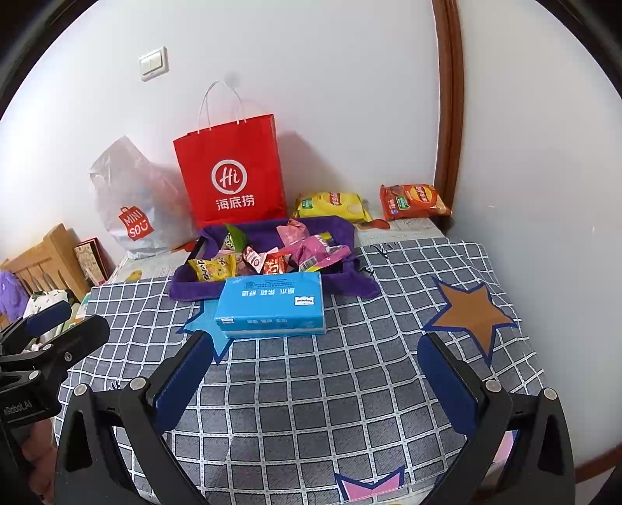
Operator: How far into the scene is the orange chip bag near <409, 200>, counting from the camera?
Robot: around 58.7 centimeters
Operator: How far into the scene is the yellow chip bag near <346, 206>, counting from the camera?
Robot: around 57.8 centimeters
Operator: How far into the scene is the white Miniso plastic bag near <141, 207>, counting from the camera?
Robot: around 44.2 centimeters
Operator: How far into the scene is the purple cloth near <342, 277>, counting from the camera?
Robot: around 38.7 centimeters
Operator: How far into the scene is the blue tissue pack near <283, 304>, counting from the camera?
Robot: around 32.1 centimeters
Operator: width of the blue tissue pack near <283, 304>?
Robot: around 9.3 centimeters
